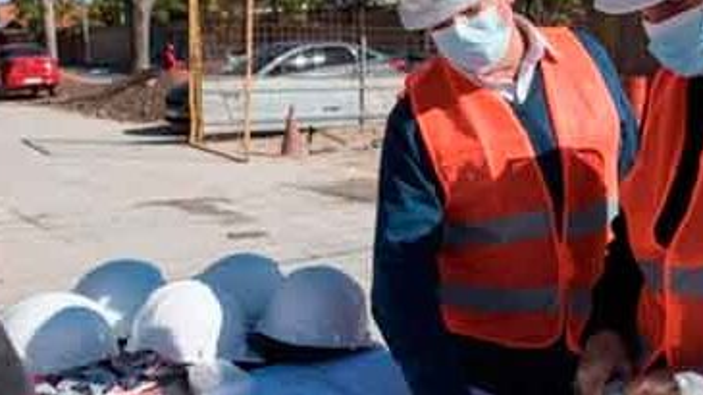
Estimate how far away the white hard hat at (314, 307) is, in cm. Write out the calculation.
Endpoints: (257, 322), (372, 323)
Physical span ≈ 29.8 cm
Apparent span = √((372 − 257)² + (323 − 322)²) = 115 px
Focal length ≈ 970 px
Depth = focal length × physical span ÷ apparent span = 970 × 29.8 ÷ 115 = 251.4 cm
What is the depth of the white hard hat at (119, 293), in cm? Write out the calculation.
Endpoints: (160, 268), (109, 320)
Physical span ≈ 20.5 cm
Apparent span = √((160 − 109)² + (320 − 268)²) = 73 px
Depth = focal length × physical span ÷ apparent span = 970 × 20.5 ÷ 73 = 272.4 cm
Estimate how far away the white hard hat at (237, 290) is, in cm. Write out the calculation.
Endpoints: (207, 266), (259, 320)
Physical span ≈ 21.0 cm
Apparent span = √((259 − 207)² + (320 − 266)²) = 75 px
Depth = focal length × physical span ÷ apparent span = 970 × 21.0 ÷ 75 = 271.6 cm
